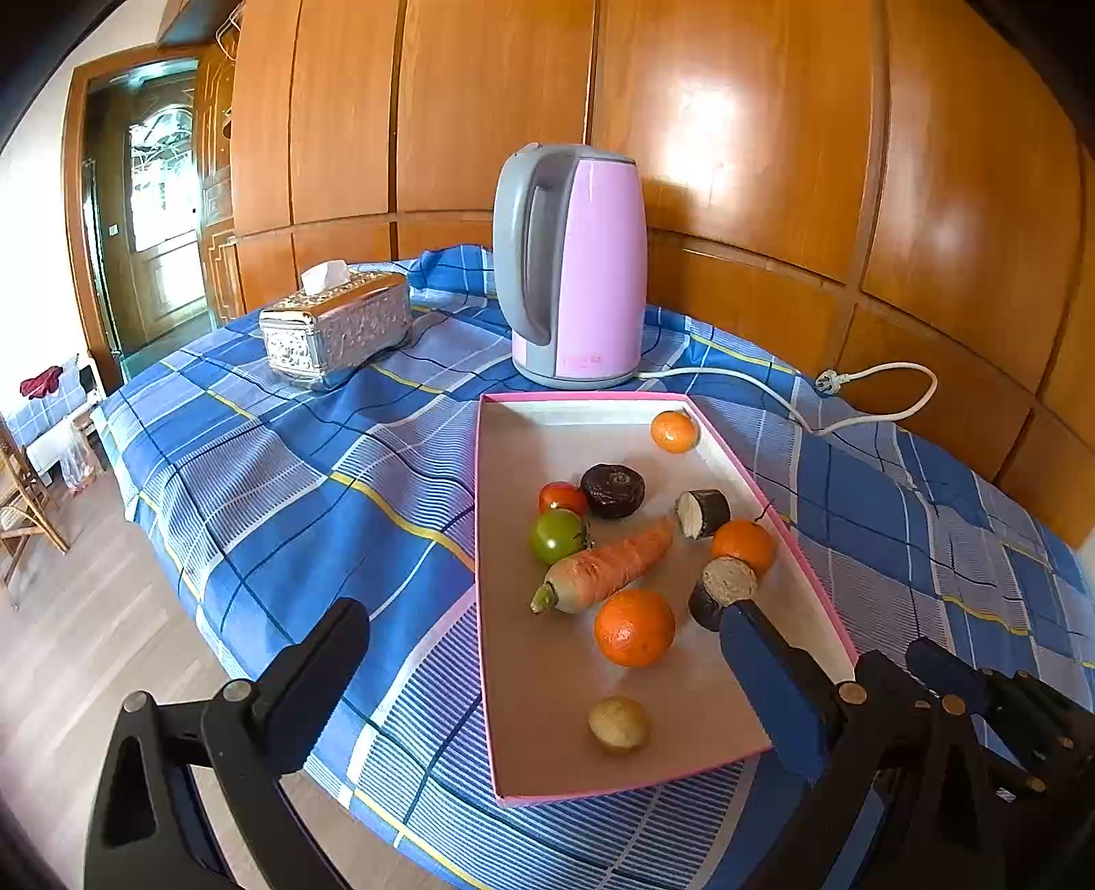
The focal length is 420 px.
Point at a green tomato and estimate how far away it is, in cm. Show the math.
Location: (556, 536)
Edge pixels: (530, 547), (583, 520)
Size in pixels = sqrt((583 - 530)^2 + (547 - 520)^2) = 59 px
Actual size ≈ 3.2 cm
Depth = focal length * actual size / size in pixels = 420 * 3.2 / 59 = 22.8 cm
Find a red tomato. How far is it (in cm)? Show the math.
Location: (556, 496)
Edge pixels: (538, 496), (586, 499)
Size in pixels = sqrt((586 - 538)^2 + (499 - 496)^2) = 48 px
Actual size ≈ 3.0 cm
Depth = focal length * actual size / size in pixels = 420 * 3.0 / 48 = 26.2 cm
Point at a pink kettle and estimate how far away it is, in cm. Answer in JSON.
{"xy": [568, 205], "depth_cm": 30.5}
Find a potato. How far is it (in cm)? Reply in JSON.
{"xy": [617, 721], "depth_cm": 15.0}
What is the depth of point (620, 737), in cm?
14.5
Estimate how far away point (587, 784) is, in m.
0.14
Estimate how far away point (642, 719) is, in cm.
15.2
